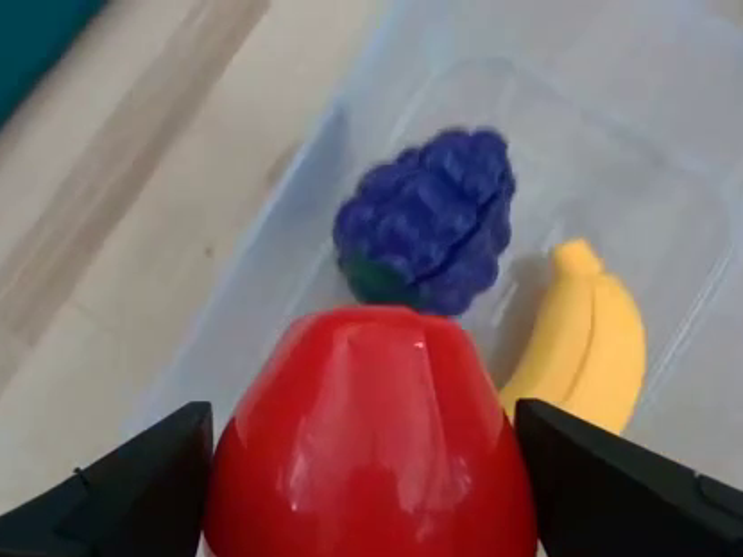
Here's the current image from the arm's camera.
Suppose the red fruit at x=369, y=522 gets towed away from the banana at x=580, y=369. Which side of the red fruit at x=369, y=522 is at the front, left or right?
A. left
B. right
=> A
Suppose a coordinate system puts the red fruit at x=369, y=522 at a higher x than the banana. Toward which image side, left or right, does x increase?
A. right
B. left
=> B
